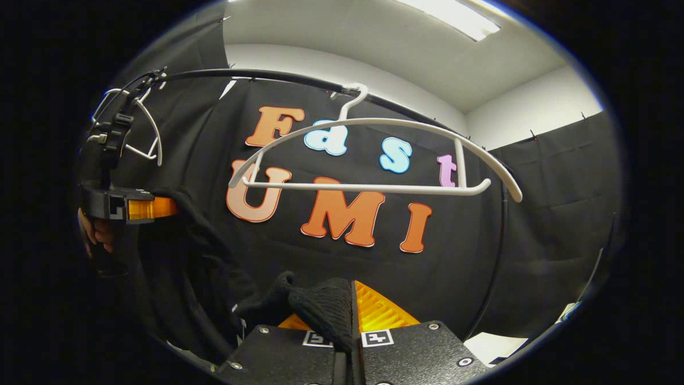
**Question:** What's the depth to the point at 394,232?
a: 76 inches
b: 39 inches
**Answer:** b

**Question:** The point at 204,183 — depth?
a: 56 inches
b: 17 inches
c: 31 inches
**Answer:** c

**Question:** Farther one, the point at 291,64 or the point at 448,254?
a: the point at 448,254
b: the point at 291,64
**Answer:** b

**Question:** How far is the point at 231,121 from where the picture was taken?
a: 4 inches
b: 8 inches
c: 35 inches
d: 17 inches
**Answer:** c

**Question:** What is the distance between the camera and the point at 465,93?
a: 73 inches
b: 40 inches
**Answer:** a

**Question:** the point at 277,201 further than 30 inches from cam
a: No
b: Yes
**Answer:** b

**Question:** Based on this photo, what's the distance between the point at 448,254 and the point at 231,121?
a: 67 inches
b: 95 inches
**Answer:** a

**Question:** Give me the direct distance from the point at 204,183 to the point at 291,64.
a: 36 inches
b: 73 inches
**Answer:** b

